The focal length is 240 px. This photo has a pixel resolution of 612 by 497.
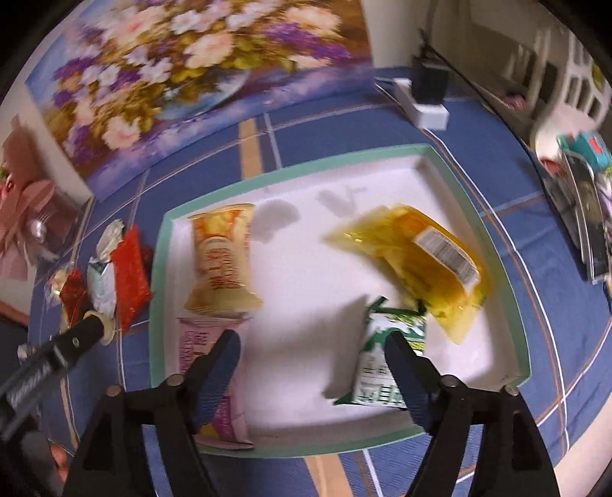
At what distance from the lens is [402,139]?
0.246 metres

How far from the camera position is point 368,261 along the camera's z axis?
19.1 centimetres

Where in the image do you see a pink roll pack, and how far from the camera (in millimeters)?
(199, 344), 149 millimeters

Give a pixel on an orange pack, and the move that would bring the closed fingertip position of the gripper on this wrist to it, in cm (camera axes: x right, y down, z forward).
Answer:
(222, 260), offset (-6.7, -4.3, 3.9)

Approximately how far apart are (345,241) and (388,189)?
75mm

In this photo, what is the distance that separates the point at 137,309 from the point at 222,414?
12.3 centimetres

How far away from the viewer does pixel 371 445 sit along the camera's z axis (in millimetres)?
113

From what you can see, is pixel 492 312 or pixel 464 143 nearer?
pixel 492 312

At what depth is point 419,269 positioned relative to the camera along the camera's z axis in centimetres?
14.4

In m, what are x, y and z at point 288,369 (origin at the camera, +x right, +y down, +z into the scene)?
(-0.016, 0.077, 0.168)

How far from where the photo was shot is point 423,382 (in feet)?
0.222

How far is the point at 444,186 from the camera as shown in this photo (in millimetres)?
194

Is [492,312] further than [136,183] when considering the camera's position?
No

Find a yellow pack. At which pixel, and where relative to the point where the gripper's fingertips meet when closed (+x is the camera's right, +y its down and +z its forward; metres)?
(421, 260), offset (0.071, -0.042, 0.010)

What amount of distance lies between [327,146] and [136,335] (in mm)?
316

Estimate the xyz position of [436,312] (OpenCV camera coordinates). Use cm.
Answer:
(8.6, 2.9, 13.9)

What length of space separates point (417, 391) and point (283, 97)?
15.93 inches

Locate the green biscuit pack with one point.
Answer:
[379, 353]

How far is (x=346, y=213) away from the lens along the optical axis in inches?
8.36

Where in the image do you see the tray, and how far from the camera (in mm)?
(159,268), 199 mm

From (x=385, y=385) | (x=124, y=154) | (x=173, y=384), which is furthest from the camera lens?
(x=124, y=154)

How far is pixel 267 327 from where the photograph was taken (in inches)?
7.23
